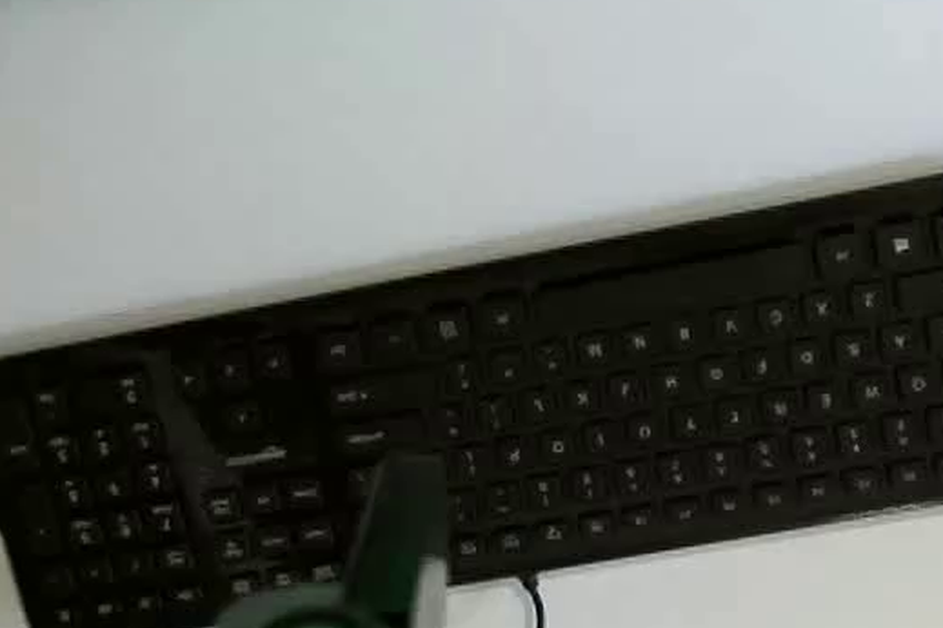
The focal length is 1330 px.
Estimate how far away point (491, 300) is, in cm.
55.5
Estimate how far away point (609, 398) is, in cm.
56.0
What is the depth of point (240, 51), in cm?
55.1
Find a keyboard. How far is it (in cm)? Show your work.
Position in the image: (740, 376)
Opposite edges: (481, 265), (540, 573)
Size in pixels = sqrt((540 - 481)^2 + (573 - 265)^2) = 314 px
Physical size: about 13.7 cm
Depth = focal length * physical size / size in pixels = 1330 * 13.7 / 314 = 58.0 cm
